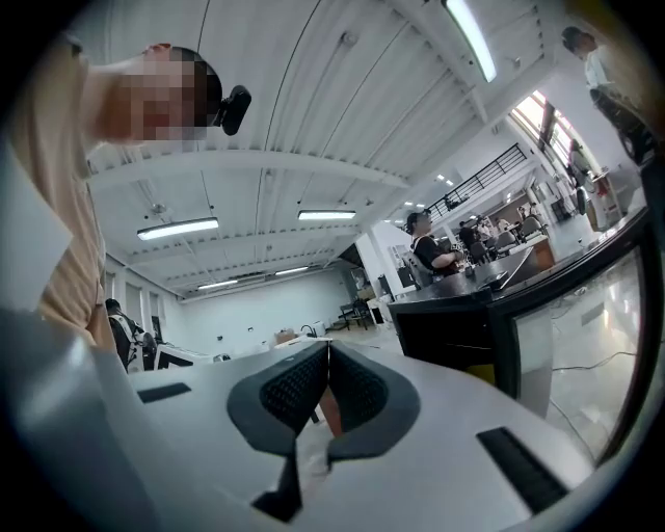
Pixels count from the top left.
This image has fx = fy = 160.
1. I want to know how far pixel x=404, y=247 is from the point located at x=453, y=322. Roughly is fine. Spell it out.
Five hundred forty-six centimetres
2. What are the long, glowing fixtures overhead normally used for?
Lighting the room
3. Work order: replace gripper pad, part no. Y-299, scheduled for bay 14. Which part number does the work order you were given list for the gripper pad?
Y-299
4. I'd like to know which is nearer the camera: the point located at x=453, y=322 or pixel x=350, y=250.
The point located at x=453, y=322
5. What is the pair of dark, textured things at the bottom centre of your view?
Gripper fingers
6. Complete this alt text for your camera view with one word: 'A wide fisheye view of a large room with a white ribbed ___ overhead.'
Ceiling
